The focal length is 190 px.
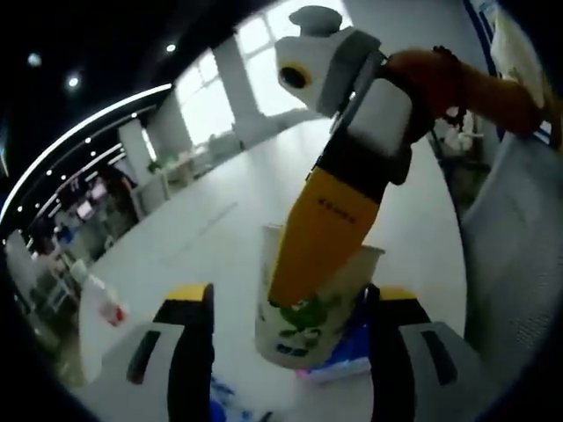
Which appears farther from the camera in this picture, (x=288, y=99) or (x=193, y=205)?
(x=288, y=99)

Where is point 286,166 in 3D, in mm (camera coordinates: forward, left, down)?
(710, 9, -153)

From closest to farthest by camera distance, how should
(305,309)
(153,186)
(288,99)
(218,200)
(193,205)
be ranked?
1. (305,309)
2. (218,200)
3. (193,205)
4. (153,186)
5. (288,99)

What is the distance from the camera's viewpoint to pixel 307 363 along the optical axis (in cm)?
7.6

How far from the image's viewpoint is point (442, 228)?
23.1 cm

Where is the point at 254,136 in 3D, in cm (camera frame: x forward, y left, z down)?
(147.1, 28.5, -58.2)

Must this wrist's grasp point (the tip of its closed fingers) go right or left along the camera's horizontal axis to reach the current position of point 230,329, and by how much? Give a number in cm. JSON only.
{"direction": "left", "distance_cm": 7.6}

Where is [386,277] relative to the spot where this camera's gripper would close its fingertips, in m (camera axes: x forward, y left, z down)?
(0.082, -0.130, 0.042)

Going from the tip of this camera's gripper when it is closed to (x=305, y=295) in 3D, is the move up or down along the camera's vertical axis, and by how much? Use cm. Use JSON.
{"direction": "up", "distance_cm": 1.9}

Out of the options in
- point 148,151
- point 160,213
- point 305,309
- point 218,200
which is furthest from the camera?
point 148,151

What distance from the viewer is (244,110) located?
8.908 ft

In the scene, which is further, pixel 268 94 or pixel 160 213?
pixel 268 94

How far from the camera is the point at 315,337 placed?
0.074 metres

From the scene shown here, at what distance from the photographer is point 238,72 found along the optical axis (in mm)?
2327

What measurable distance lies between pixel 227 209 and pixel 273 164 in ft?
1.127

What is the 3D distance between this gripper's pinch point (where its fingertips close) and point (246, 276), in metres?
0.183

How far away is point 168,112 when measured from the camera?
370.8 centimetres

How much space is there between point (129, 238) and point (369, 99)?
0.949 metres

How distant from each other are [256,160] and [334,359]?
3.087 ft

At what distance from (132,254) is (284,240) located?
2.285 feet

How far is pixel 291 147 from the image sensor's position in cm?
98.3

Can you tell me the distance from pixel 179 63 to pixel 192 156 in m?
2.288

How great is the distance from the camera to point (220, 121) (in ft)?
10.377

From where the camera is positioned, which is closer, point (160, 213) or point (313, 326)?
point (313, 326)

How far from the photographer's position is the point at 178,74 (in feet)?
9.400

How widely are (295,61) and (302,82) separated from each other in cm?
1.8

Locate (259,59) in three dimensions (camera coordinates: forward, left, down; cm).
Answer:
(207.1, 41.8, -213.1)
